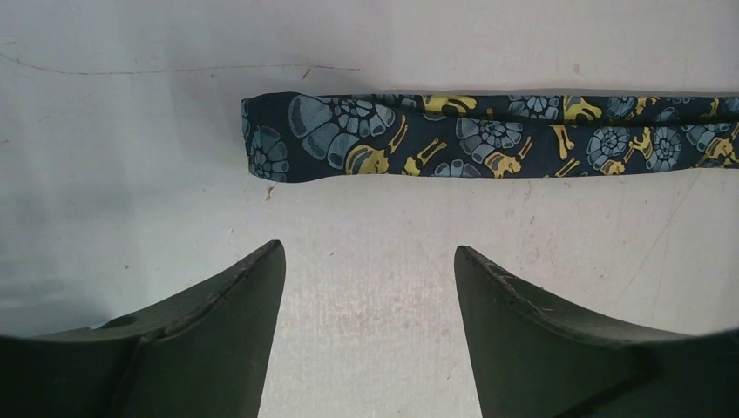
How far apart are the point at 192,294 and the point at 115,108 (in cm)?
11.3

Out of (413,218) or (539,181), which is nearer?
(413,218)

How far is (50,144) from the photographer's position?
0.15m

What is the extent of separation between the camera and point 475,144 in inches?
8.39

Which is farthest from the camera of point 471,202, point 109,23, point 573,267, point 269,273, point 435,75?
point 573,267

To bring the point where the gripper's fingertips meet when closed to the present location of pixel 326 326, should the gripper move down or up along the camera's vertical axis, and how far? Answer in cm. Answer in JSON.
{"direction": "down", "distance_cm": 4.9}

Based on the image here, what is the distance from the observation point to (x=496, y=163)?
21.9 cm

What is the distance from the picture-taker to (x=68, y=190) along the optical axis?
0.16m

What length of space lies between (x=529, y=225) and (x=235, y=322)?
215mm

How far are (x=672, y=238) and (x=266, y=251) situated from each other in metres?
0.35

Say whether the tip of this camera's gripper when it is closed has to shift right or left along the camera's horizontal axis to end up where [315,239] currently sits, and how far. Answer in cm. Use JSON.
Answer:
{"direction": "left", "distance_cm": 2.8}

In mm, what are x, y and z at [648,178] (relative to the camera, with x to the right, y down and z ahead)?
(218, -24, 292)

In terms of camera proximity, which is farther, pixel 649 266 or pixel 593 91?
pixel 649 266

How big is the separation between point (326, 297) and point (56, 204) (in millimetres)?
132

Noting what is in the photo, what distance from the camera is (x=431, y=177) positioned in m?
0.21

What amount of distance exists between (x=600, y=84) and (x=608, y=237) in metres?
0.12

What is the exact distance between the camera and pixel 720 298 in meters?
0.36

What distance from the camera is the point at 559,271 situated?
27.6 cm

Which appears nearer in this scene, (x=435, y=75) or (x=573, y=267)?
(x=435, y=75)

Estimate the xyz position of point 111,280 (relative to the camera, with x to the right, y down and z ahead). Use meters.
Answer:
(-0.120, 0.033, 0.171)

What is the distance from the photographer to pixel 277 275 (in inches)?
5.54

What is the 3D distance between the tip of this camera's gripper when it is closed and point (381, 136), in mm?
59

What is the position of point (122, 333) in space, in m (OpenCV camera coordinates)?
(-0.043, 0.021, 0.064)

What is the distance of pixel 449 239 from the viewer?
0.23m

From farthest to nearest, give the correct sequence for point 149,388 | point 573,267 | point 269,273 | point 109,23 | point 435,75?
point 573,267
point 435,75
point 109,23
point 269,273
point 149,388

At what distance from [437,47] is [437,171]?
6.9 centimetres

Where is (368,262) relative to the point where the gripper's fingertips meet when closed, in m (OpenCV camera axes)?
(0.000, 0.013, 0.068)
